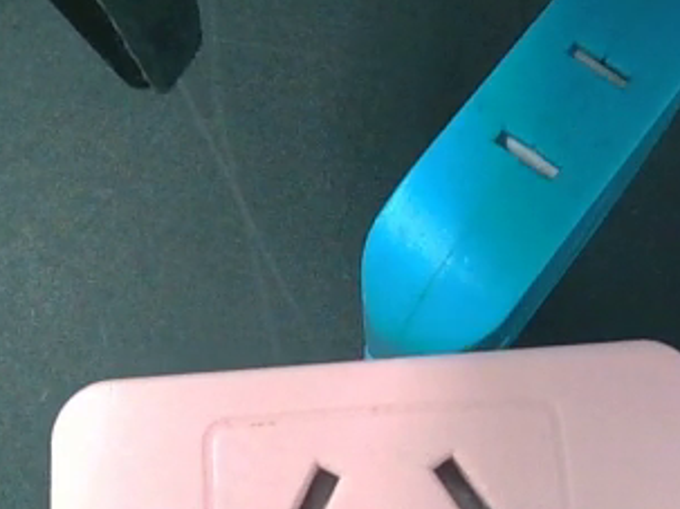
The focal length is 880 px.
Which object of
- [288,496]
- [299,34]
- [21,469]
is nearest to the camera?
[288,496]

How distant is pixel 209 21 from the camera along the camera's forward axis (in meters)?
0.193

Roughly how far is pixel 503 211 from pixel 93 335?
11.0 centimetres

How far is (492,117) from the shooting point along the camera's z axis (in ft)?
0.298

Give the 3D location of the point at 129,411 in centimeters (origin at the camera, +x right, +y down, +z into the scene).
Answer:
(-1.9, 1.4, 7.9)

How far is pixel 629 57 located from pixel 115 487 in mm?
67

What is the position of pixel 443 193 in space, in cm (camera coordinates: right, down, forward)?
(1.0, -0.6, 8.8)

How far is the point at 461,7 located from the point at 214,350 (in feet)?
0.291

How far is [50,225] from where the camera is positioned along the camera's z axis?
0.595 feet

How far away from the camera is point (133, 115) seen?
0.187m

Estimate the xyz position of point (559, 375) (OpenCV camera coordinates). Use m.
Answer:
(0.020, 0.011, 0.078)

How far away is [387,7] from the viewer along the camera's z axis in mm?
192

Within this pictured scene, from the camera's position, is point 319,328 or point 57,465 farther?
point 319,328

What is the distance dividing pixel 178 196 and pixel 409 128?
4.9 cm

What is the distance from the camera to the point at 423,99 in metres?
0.185

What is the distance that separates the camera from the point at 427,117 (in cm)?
18.3

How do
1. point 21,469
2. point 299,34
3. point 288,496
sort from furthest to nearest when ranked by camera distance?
point 299,34 > point 21,469 > point 288,496

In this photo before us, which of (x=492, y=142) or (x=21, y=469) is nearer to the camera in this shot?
(x=492, y=142)

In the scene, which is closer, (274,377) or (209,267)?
(274,377)

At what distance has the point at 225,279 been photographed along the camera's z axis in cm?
17.6

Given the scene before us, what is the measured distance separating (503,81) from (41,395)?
118mm

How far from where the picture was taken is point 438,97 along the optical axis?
18.5cm

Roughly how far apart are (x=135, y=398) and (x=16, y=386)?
10.3 cm
